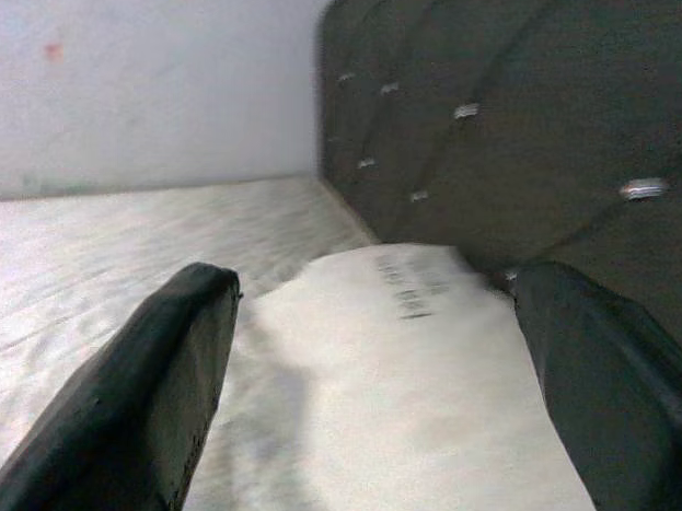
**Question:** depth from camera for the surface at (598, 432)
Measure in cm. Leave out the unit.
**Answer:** 7.4

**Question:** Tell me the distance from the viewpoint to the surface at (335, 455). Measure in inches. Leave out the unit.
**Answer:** 16.2

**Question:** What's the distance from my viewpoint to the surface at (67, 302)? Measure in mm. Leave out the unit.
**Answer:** 807

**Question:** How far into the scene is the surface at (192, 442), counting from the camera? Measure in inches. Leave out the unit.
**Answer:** 3.1

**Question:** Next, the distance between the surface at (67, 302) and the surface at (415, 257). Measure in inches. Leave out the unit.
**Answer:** 24.9

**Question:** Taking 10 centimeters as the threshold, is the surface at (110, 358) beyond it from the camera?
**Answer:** No.

